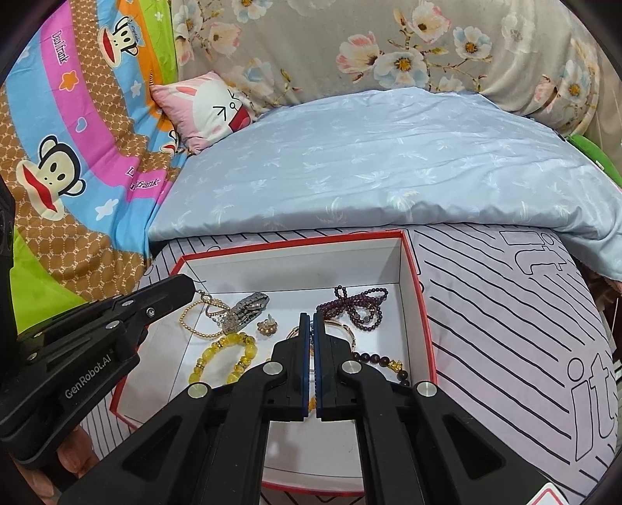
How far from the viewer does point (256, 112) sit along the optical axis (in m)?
0.919

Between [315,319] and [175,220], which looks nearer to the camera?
[315,319]

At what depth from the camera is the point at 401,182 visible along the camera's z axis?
29.4 centimetres

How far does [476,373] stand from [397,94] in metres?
0.947

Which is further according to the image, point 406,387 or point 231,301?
point 231,301

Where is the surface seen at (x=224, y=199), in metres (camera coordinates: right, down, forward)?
(-0.146, -0.103, 0.376)

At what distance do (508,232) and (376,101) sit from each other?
2.350 feet

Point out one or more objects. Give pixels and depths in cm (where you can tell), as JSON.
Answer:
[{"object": "striped sheet", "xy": [505, 330], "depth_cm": 15.7}, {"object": "box", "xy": [422, 311], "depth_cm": 13.5}, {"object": "yellow bracelet", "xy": [224, 356]}, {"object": "watch", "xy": [249, 305], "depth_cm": 23.2}, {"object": "purple bead string", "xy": [360, 307]}]

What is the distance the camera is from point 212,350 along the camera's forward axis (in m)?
0.212

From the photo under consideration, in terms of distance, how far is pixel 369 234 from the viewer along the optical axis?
0.641 ft

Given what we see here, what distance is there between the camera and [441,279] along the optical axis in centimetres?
21.7

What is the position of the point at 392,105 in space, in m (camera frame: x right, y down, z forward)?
(0.273, -0.533, 0.662)

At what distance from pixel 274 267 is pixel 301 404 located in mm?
176

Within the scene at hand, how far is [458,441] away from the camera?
45 mm

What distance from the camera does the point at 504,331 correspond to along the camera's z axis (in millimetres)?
157

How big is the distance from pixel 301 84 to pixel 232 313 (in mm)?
979

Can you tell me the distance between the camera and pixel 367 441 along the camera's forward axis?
0.154 ft

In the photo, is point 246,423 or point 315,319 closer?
point 246,423
